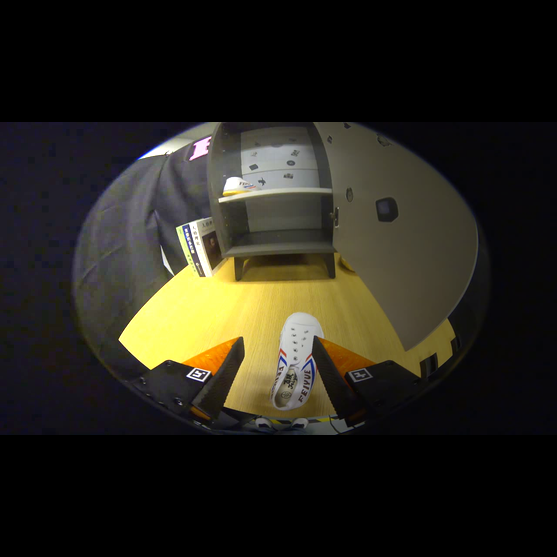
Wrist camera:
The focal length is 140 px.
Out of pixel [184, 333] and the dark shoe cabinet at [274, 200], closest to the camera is pixel [184, 333].
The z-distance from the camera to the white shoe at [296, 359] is 18 centimetres.
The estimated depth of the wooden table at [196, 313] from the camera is 36 centimetres.
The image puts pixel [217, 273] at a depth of 54 centimetres.
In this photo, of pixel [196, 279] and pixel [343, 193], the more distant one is pixel [196, 279].
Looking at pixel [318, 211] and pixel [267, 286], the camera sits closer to pixel [267, 286].
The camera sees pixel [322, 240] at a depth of 43 centimetres.
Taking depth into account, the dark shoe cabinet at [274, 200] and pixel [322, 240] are 31 centimetres apart.
